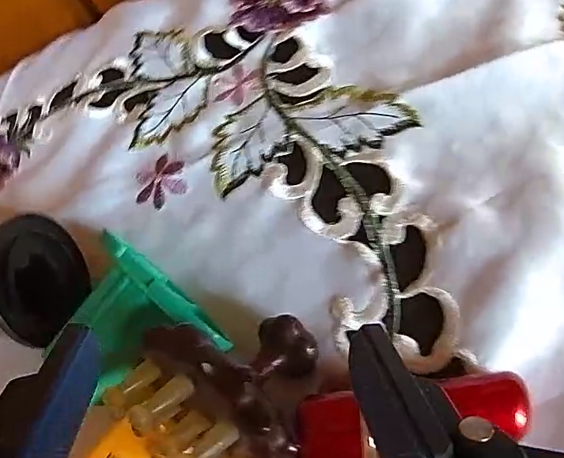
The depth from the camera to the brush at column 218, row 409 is 12 centimeters.
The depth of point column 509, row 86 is 19 centimeters.
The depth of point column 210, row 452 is 11 centimeters.
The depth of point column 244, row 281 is 19 centimeters.
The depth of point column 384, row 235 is 18 centimeters.
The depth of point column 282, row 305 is 18 centimeters.
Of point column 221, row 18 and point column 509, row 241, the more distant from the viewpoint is point column 221, row 18.
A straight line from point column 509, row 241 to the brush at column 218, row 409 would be 11 centimeters long.
